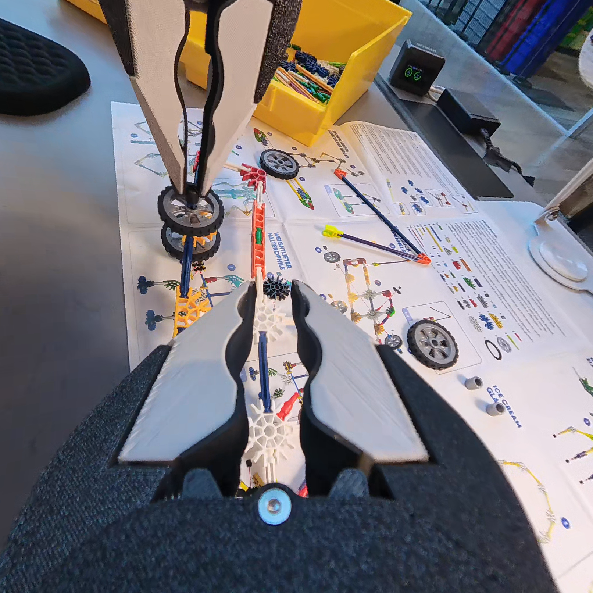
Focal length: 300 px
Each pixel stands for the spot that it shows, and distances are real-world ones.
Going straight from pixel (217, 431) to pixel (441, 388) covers 0.228 m.
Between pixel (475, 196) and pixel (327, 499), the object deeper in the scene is pixel (475, 196).
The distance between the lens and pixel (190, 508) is 0.048 m.
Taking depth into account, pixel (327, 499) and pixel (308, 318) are 0.064 m apart.
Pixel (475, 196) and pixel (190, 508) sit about 0.511 m from each other.
